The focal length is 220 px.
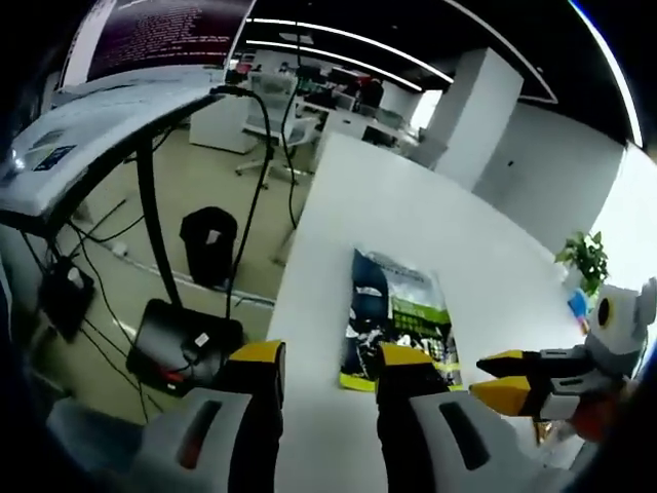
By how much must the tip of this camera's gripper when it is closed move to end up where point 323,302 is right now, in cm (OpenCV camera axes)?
(-0.5, -0.4, 5.2)

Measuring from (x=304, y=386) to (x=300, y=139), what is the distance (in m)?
1.938

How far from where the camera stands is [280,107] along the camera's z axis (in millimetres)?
1360

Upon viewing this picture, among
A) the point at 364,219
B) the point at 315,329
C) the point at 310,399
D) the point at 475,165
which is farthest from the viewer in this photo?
the point at 475,165

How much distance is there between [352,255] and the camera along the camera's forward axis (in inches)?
9.31

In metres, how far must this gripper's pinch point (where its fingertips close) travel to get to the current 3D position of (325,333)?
0.034

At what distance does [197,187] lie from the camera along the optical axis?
152.9 cm

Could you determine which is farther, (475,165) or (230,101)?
(475,165)

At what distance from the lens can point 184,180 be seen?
60.42 inches

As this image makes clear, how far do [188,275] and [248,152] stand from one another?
73.17 inches

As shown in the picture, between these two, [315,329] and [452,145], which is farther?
[452,145]

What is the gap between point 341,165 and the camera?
0.464 metres

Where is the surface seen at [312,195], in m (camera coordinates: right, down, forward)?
(-0.029, -0.075, 0.313)

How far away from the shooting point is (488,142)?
6.844 feet

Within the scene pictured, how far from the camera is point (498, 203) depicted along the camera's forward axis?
257.9 centimetres

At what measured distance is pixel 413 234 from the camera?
0.322m

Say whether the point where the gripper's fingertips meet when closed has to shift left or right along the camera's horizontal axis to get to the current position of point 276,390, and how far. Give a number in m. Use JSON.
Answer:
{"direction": "left", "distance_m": 0.021}

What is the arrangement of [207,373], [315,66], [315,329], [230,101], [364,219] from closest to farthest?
[315,329] < [364,219] < [207,373] < [230,101] < [315,66]

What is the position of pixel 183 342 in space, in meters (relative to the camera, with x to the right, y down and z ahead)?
(-0.545, 0.349, 0.603)

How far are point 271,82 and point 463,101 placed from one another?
90.33 inches

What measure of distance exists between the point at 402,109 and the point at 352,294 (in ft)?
16.898

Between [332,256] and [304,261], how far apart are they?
1.25 inches

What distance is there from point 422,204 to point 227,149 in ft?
8.003

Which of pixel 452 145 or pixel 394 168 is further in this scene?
pixel 452 145

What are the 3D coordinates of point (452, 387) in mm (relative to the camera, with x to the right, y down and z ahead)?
(104, 123, 139)

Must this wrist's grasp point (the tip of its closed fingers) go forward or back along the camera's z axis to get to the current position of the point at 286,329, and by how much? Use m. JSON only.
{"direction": "forward", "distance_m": 0.024}

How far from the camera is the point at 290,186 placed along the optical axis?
1977 mm
